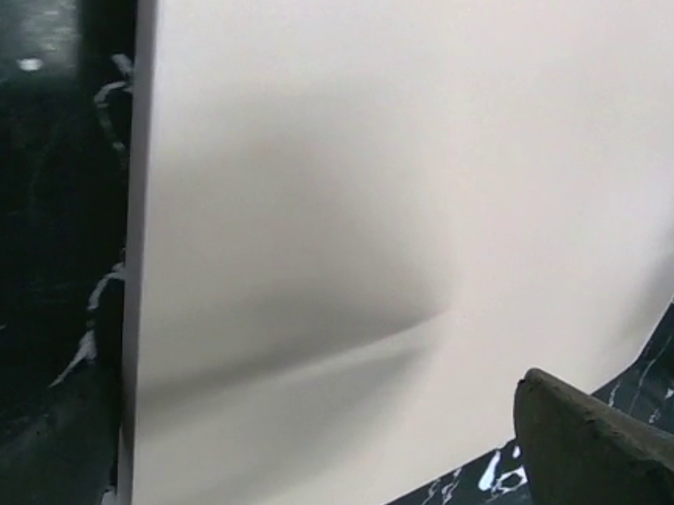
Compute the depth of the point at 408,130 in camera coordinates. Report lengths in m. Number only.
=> 0.150
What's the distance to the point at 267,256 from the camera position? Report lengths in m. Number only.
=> 0.148
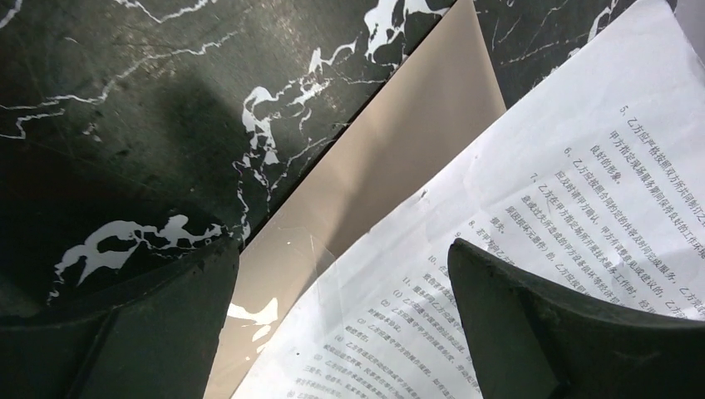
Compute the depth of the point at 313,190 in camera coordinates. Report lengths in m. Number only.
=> 0.164
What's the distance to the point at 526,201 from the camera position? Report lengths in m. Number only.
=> 0.171
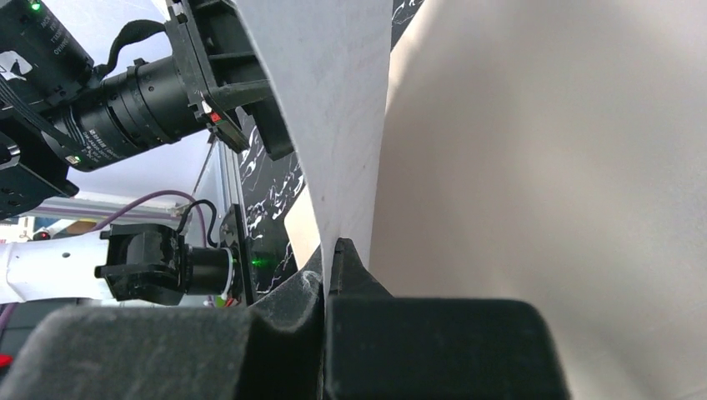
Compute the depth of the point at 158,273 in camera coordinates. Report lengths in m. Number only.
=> 0.397
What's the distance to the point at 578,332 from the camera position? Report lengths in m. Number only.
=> 0.148
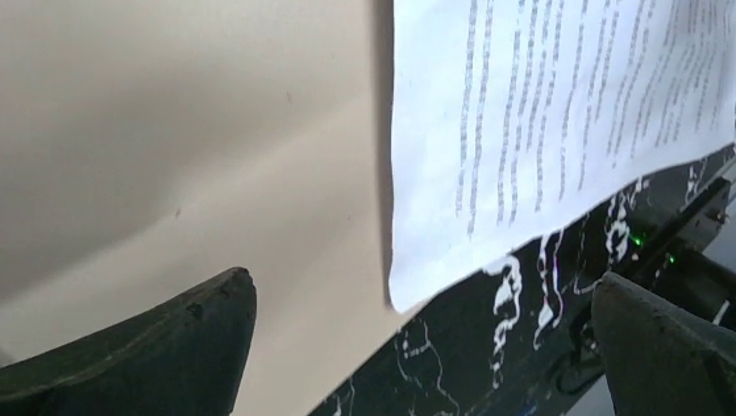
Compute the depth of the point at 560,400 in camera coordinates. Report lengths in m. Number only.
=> 0.441
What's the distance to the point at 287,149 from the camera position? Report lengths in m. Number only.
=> 0.185
